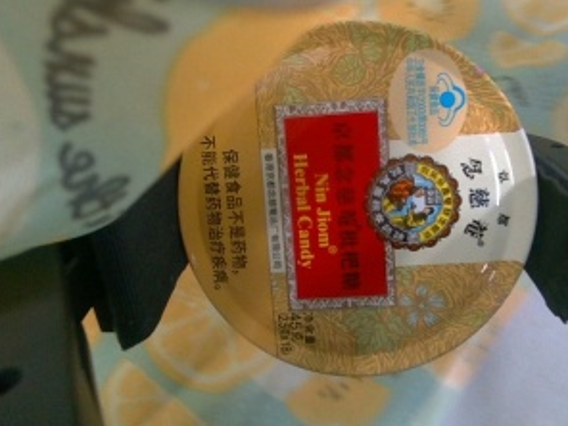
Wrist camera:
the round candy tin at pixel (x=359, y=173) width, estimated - 61 mm
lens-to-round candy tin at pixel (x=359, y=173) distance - 71 mm
